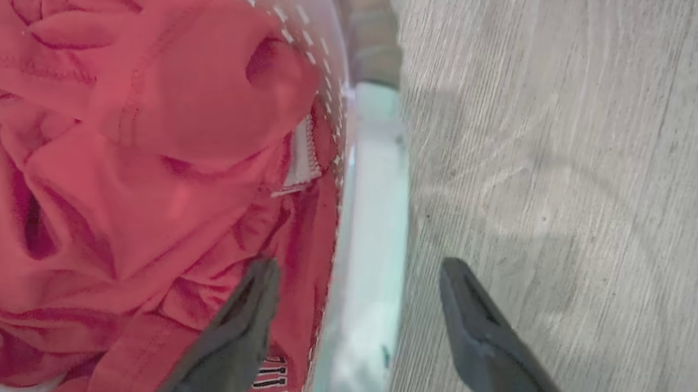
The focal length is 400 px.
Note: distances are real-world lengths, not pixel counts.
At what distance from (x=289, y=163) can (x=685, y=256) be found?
9.08 inches

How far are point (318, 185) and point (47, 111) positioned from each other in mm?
115

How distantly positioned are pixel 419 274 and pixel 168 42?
170 mm

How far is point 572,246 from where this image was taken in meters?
0.227

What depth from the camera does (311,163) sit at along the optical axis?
17.7cm

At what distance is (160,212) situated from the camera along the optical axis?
0.163 m

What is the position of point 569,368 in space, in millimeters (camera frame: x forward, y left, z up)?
(231, -129, -102)

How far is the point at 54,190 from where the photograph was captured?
0.165 meters

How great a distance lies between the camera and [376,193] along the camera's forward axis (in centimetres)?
6.9

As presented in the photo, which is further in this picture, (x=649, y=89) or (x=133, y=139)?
(x=649, y=89)

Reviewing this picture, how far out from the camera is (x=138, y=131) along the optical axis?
14.1 cm

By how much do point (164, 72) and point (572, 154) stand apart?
20.9cm

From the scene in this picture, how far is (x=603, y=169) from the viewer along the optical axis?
0.736 ft

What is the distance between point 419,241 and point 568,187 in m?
0.090

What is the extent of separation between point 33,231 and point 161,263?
0.056 m

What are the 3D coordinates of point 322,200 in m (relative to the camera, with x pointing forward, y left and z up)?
(0.181, 0.012, -0.002)

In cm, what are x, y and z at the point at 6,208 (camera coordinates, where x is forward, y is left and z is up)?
(16.4, 14.3, -0.5)

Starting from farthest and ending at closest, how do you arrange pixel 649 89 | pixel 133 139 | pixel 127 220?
1. pixel 649 89
2. pixel 127 220
3. pixel 133 139

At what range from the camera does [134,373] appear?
17.7cm

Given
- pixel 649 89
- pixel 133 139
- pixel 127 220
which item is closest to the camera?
pixel 133 139

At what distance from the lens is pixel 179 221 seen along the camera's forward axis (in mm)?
164

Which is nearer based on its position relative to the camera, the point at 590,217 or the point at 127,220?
the point at 127,220

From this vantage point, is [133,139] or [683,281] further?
[683,281]
